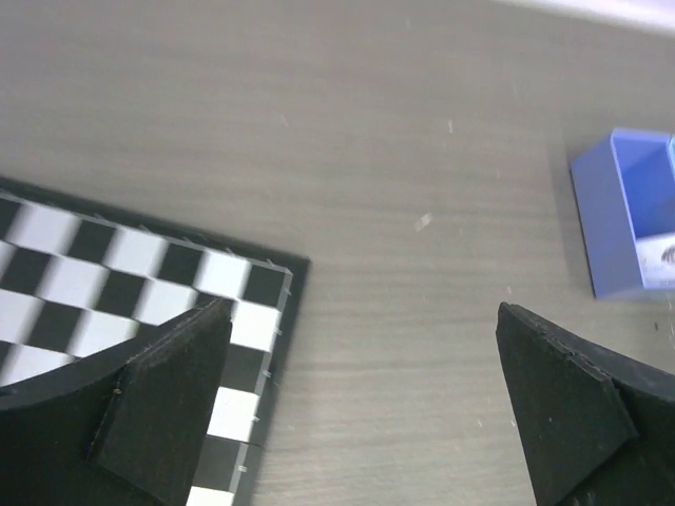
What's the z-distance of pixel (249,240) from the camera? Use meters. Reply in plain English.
The estimated depth of pixel (249,240) from the camera is 0.426 meters.
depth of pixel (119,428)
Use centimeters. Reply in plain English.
The range from the camera to pixel (119,428) is 8.7 centimeters.
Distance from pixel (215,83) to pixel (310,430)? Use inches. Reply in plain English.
Pixel (310,430) and pixel (215,83) are 13.6 inches apart.
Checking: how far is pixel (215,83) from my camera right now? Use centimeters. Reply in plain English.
Pixel (215,83) lies at roughly 46.8 centimeters from the camera.
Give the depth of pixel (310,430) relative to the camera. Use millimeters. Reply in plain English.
Pixel (310,430) sits 388 millimeters from the camera.
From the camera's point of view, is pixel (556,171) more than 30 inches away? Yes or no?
no
